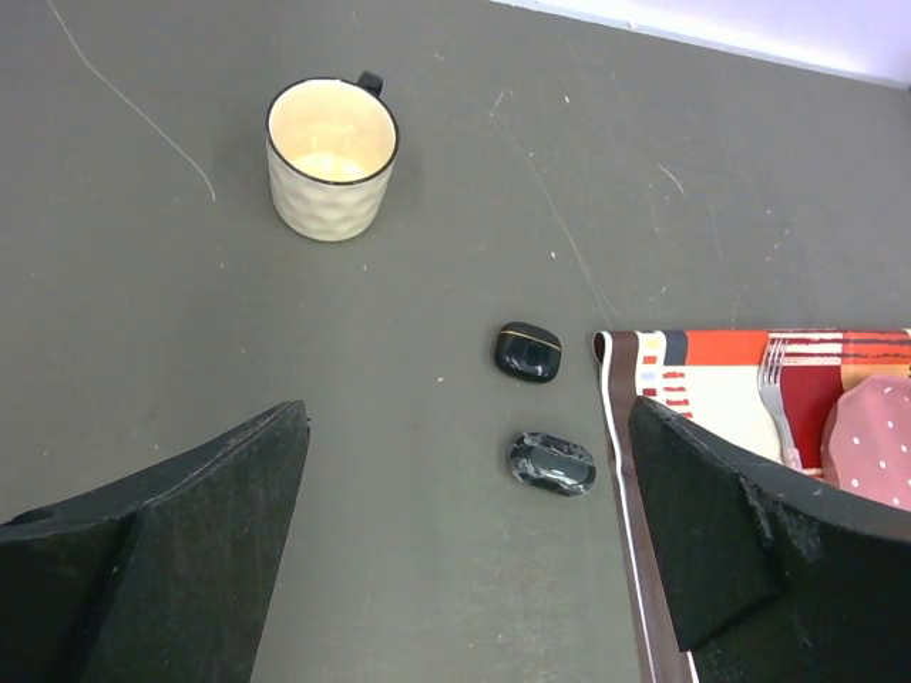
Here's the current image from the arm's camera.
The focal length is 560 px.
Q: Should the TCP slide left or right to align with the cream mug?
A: Looks like left.
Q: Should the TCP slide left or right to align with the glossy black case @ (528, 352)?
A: Looks like right.
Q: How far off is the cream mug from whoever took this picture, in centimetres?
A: 42.6 cm, roughly.
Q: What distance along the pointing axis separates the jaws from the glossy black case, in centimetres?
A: About 19.2 cm along the axis.
